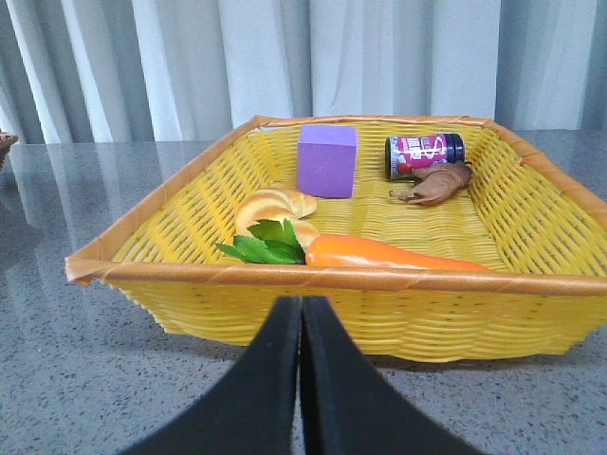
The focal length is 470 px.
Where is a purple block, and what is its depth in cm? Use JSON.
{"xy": [325, 146], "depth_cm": 45.8}
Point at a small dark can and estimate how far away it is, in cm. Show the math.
Position in the image: (408, 152)
Edge pixels: (386, 158), (464, 153)
Span in pixels = √((464 − 386)² + (158 − 153)²) = 78 px
True span ≈ 8.0 cm
Depth = focal length × true span ÷ span in pixels = 470 × 8.0 ÷ 78 = 48.2 cm
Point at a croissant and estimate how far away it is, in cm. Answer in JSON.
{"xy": [277, 204], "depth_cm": 37.4}
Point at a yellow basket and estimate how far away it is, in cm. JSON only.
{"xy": [525, 222], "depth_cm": 34.6}
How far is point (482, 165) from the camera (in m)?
0.479
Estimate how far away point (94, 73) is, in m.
0.718
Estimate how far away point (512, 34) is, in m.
0.674
